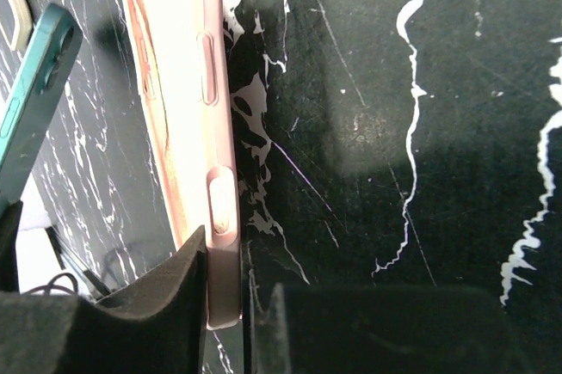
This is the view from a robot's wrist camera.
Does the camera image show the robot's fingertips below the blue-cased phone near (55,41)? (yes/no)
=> Yes.
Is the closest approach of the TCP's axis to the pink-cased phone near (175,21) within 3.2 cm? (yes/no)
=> no
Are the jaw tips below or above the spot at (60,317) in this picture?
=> The jaw tips appear above the spot at (60,317) in the picture.
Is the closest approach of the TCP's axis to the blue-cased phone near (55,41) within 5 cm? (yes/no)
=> no
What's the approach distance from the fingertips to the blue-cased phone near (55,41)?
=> The approach depth from the fingertips to the blue-cased phone near (55,41) is about 75 mm.
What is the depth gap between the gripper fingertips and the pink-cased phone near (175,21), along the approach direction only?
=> The approach-axis offset between the TCP and the pink-cased phone near (175,21) is 57 mm.
